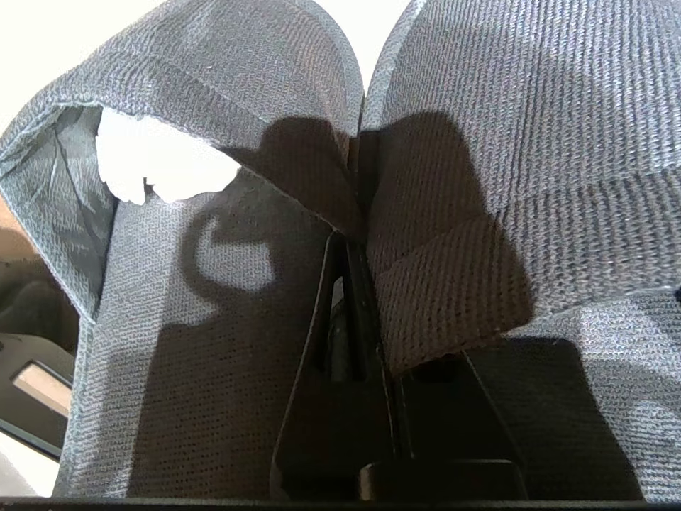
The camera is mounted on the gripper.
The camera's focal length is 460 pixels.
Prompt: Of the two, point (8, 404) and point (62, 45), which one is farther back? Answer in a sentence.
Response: Point (62, 45) is the farther one.

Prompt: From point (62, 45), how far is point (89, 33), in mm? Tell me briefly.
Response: About 28mm, straight-line.

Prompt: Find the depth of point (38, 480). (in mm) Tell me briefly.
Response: 267mm.

